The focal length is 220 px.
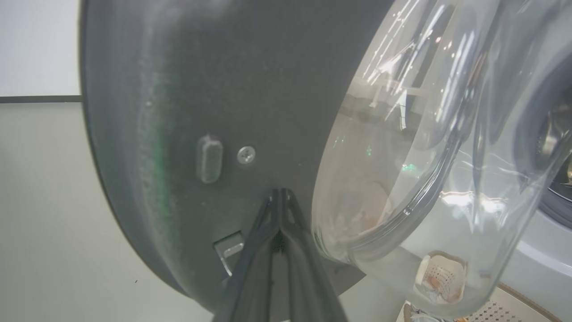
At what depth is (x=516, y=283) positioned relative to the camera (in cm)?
42.8

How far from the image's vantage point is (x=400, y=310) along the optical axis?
0.476 meters
